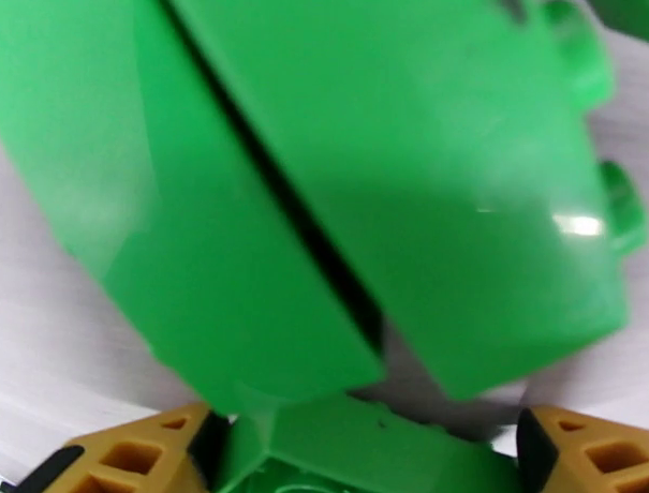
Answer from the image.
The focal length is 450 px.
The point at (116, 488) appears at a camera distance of 6 centimetres.
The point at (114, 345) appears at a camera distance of 9 centimetres.
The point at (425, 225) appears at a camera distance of 3 centimetres.
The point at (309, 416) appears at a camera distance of 7 centimetres.
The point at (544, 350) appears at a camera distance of 4 centimetres.
